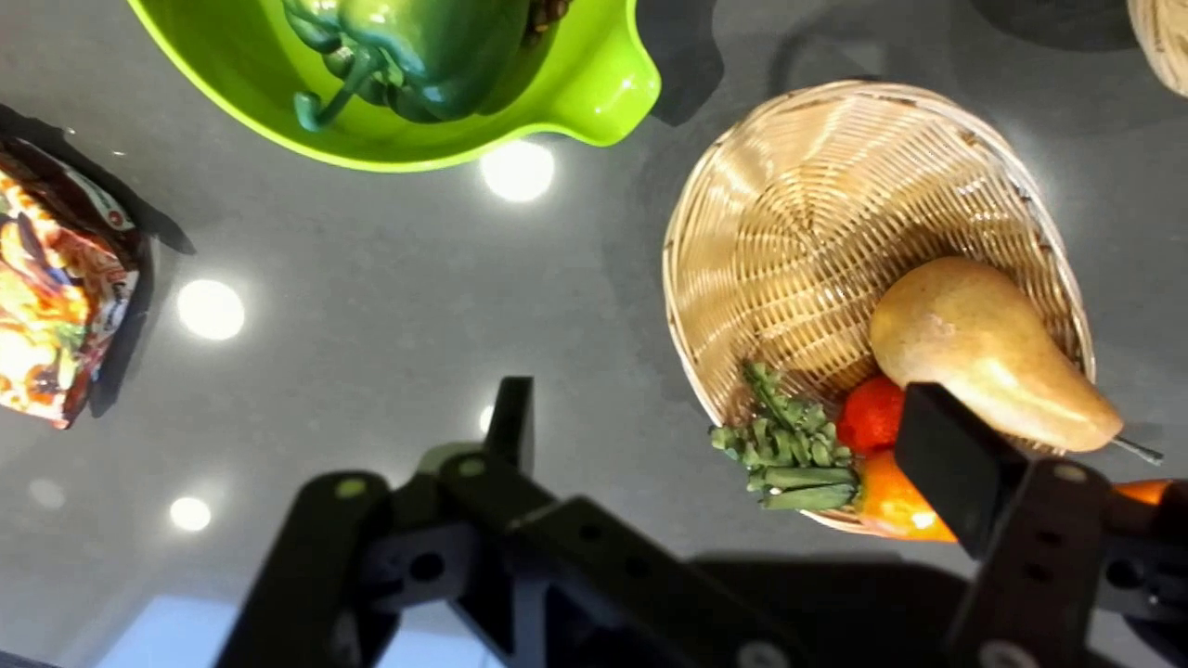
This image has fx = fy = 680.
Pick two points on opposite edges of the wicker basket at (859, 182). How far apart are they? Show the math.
Actual span: about 15.4 cm
Edge pixels: (662, 267), (1050, 220)
Span in pixels = sqrt((1050 - 662)^2 + (267 - 220)^2) = 391 px
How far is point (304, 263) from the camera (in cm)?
36.6
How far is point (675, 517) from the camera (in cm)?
41.7
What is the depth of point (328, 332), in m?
0.382
